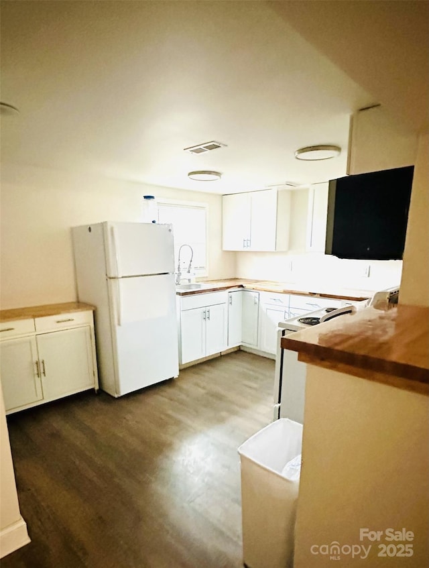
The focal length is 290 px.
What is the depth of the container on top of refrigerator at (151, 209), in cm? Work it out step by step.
Opposite edges: (150, 195), (150, 223)
True size ≈ 34.7 cm
Apparent size = 223 - 195 = 28 px
Depth = focal length * true size / apparent size = 290 * 34.7 / 28 = 359.4 cm
